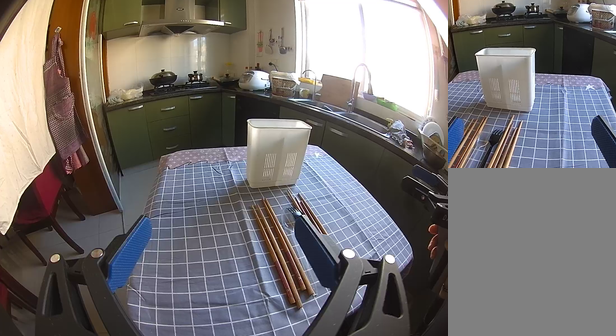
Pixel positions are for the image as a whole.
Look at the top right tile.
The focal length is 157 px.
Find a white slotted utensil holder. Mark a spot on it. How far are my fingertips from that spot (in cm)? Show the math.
Where the fingertips would meet: at (526, 118), depth: about 12.9 cm
White slotted utensil holder: at (507, 78), depth: about 37.5 cm
Ahead = object depth - fingertip depth = 37.5 - 12.9 = 24.6 cm
Right of the fingertips: about -4.4 cm
Down from the fingertips: about -2.8 cm
Total distance = sqrt(ahead^2 + right^2 + down^2) = sqrt(24.6^2 + (-4.4)^2 + (-2.8)^2) = 25.1 cm
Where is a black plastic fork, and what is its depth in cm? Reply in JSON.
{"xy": [486, 155], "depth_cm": 28.1}
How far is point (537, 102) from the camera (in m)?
0.453
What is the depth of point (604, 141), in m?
0.087
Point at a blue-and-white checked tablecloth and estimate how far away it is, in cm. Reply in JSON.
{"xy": [565, 136], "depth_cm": 32.2}
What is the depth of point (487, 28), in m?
1.778
